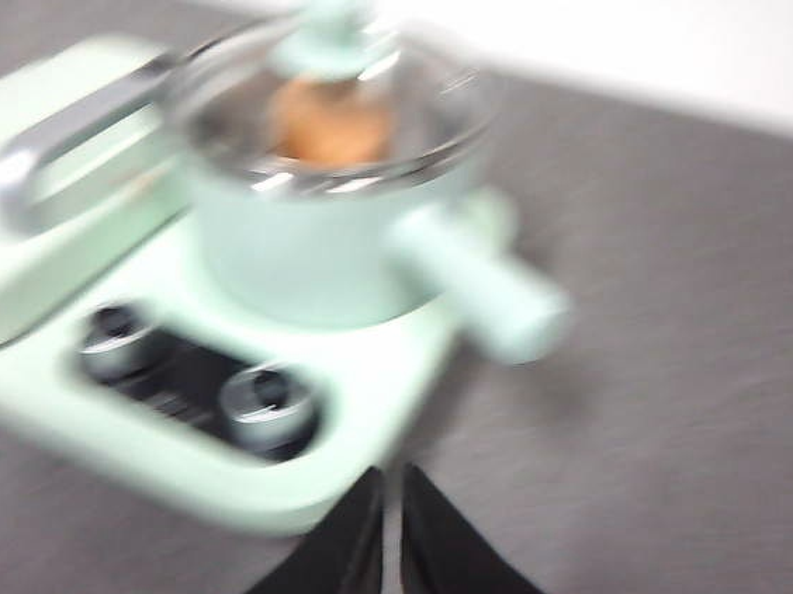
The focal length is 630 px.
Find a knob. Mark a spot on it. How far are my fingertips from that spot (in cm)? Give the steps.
Where the fingertips would meet: at (394, 487), depth: about 12.3 cm
Knob: at (123, 343), depth: about 28.6 cm
Forward = object depth - fingertip depth = 28.6 - 12.3 = 16.3 cm
Right of the fingertips: about -12.1 cm
Down from the fingertips: about -2.6 cm
Total distance = sqrt(forward^2 + right^2 + down^2) = sqrt(16.3^2 + (-12.1)^2 + (-2.6)^2) = 20.5 cm
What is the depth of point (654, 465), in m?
0.341
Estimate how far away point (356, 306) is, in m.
0.316
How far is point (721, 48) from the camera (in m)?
0.599
